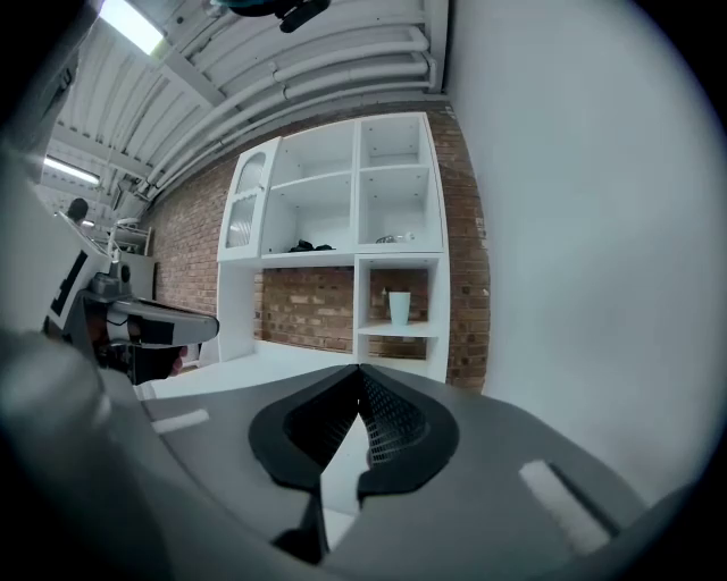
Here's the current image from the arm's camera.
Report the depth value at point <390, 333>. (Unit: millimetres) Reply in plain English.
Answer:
The picture puts point <390, 333> at a depth of 518 mm.
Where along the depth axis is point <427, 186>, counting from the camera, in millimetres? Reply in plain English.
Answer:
Looking through the camera, point <427, 186> is about 597 mm away.
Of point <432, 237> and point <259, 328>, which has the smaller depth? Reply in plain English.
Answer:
Between point <432, 237> and point <259, 328>, the lens is nearest to point <432, 237>.
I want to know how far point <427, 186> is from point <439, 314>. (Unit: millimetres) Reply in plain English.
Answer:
The distance separating point <427, 186> and point <439, 314> is roughly 490 mm.
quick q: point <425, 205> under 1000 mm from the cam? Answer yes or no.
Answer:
Yes.
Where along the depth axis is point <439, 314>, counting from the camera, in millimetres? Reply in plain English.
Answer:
The depth of point <439, 314> is 524 mm.
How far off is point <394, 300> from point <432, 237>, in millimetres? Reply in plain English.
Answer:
Between point <432, 237> and point <394, 300>, the distance is 257 mm.
